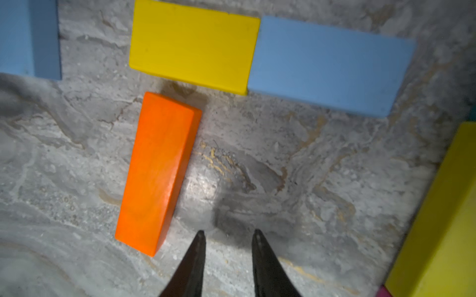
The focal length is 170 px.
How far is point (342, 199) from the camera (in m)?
0.093
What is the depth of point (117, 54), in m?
0.099
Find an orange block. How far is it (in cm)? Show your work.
Pixel: (159, 174)
Opposite edges: (133, 247), (174, 100)
Apparent span = √((174 − 133)² + (247 − 100)²) = 153 px
Physical span ≈ 8.7 cm
Depth = focal length × physical span / apparent span = 170 × 8.7 / 153 = 9.7 cm
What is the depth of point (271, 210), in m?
0.100
